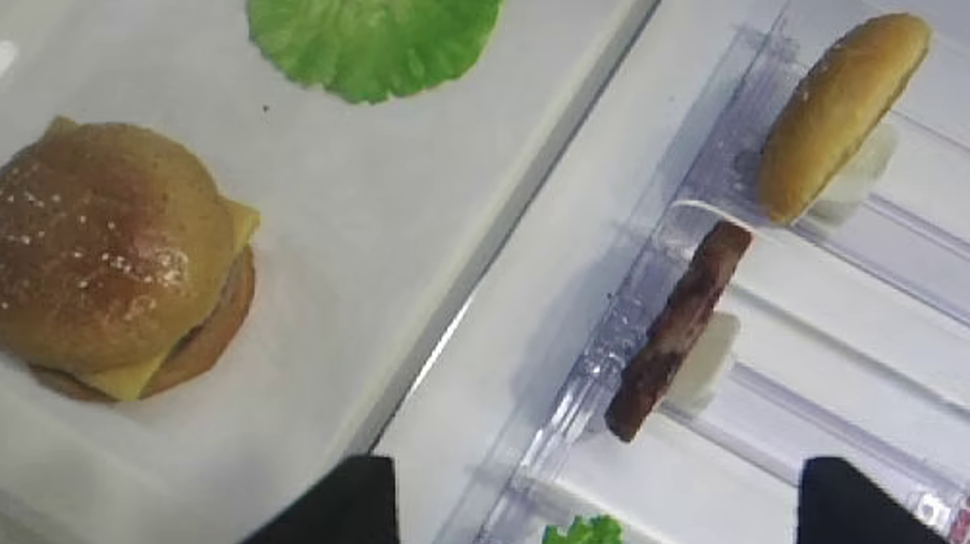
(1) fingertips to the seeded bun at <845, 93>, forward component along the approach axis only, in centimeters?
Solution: 22.9
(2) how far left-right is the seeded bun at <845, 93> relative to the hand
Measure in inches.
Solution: right by 3.4
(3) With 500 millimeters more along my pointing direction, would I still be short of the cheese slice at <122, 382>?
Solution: No
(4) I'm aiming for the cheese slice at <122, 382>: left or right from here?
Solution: left
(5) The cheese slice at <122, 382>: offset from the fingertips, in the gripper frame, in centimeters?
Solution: left by 17.0, down by 8.0 and forward by 20.1
